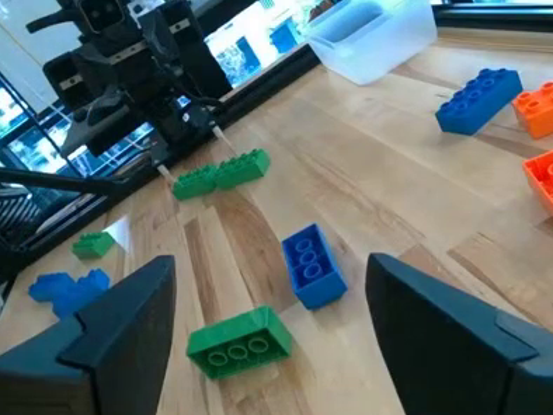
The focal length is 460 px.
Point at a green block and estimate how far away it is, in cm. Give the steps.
Pixel: (239, 338)
Endpoints: (192, 361), (286, 327)
Size in pixels = √((286 - 192)² + (361 - 327)²) = 100 px
Physical size ≈ 6.9 cm
Distance = focal length × physical size / size in pixels = 460 × 6.9 / 100 = 31.7 cm
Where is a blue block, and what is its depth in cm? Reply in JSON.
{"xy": [310, 264], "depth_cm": 32.4}
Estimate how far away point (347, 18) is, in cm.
70.6
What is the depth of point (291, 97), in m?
0.685
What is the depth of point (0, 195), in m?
0.773
